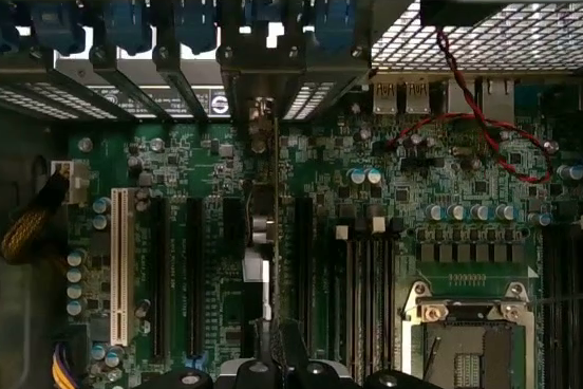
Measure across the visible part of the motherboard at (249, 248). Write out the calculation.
Physical size ≈ 27.5 cm
Edges: (70, 244), (543, 255)
Size in pixels = √((543 - 70)² + (255 - 244)²) = 473 px
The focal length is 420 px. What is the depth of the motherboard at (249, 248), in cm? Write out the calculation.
Distance from the camera = focal length · physical size / size in pixels = 420 · 27.5 / 473 = 24.4 cm
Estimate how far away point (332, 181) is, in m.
0.241
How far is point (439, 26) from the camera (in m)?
0.120
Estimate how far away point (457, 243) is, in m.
0.238
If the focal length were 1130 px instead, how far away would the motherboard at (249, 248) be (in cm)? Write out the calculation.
Distance from the camera = focal length · physical size / size in pixels = 1130 · 27.5 / 473 = 65.7 cm
